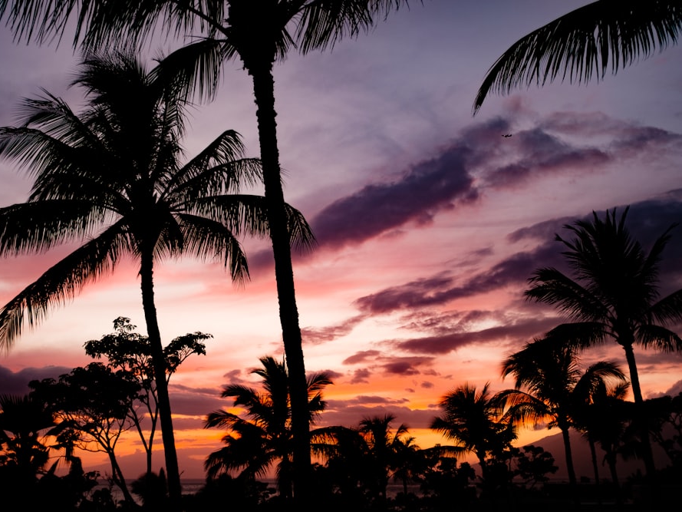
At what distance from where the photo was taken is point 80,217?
13.3 metres

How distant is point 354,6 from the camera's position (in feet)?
28.7

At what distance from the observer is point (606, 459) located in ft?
115

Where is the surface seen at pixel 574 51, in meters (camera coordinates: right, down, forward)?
(2.41, -2.11, 6.30)

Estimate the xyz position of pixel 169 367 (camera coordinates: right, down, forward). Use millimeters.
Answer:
(-5757, 3742, 20160)

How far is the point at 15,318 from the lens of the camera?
1233 cm

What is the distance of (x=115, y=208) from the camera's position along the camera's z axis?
1359 centimetres

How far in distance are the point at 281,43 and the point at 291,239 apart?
4118 mm

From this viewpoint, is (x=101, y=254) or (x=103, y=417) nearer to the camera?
(x=101, y=254)

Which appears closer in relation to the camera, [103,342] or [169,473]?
[169,473]

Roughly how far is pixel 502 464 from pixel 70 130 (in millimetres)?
26877

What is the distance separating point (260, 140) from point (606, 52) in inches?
168

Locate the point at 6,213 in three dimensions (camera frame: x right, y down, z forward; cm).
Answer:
(-683, -86, 1216)

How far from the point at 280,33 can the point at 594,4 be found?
4.17 metres

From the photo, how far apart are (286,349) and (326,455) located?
17047 millimetres

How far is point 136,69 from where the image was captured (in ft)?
45.8

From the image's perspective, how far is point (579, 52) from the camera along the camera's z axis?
6.30 metres

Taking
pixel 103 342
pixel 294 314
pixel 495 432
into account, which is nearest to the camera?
pixel 294 314

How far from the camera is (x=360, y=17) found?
8908mm

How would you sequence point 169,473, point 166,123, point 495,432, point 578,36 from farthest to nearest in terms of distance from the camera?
1. point 495,432
2. point 166,123
3. point 169,473
4. point 578,36

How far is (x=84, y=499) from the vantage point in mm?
18928

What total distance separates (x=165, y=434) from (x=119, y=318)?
861 centimetres

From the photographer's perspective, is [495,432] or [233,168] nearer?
[233,168]
